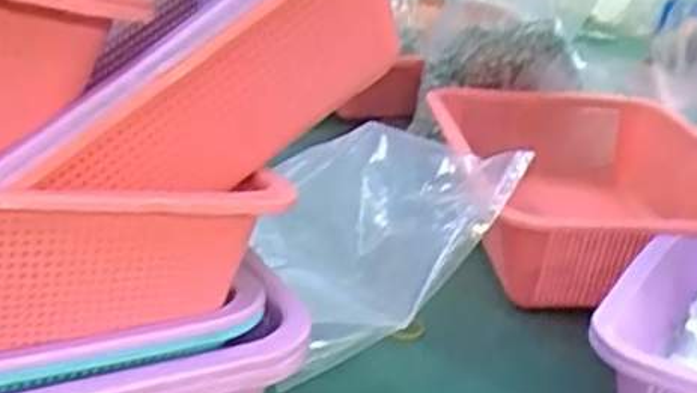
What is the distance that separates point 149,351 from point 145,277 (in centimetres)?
2.9

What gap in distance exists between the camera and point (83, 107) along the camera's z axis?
1.118 feet

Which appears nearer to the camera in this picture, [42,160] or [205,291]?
[42,160]

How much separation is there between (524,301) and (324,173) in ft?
0.63

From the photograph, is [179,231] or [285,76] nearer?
[179,231]

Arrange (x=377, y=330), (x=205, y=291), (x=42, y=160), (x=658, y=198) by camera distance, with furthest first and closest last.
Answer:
1. (x=658, y=198)
2. (x=377, y=330)
3. (x=205, y=291)
4. (x=42, y=160)

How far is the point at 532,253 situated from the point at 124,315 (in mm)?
312

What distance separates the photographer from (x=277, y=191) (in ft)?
1.26

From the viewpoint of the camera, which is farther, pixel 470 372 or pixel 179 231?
pixel 470 372

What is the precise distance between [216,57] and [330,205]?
0.33 meters

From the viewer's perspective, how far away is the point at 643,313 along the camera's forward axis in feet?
1.80

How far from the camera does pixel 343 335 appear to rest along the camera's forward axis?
21.33 inches

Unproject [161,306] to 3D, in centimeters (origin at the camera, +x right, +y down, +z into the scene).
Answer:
(-7.6, 4.5, 38.8)

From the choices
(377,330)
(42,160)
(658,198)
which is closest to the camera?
(42,160)

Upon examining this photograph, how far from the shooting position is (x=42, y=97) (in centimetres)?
38.6

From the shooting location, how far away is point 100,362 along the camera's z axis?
0.36 meters

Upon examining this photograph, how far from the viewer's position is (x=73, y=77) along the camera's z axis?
1.229 feet

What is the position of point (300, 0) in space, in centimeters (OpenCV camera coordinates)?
(-1.9, -7.9, 38.0)

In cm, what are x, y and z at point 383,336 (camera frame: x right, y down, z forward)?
(2.0, 8.1, 54.4)

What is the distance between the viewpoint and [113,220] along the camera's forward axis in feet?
1.12

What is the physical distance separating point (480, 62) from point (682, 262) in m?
0.36

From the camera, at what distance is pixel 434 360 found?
584 mm

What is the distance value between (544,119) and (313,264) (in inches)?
12.88
